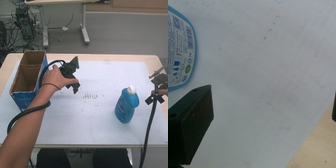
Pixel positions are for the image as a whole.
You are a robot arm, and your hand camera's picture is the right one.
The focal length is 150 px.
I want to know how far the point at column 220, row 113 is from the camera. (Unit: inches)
About 9.7 in
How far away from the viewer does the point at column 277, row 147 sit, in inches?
About 9.7 in
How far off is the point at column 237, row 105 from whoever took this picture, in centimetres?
About 24.1 cm
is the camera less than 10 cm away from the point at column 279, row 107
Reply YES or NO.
NO
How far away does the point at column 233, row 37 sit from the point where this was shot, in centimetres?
About 22.2 cm
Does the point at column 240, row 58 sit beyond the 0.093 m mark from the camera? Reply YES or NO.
YES
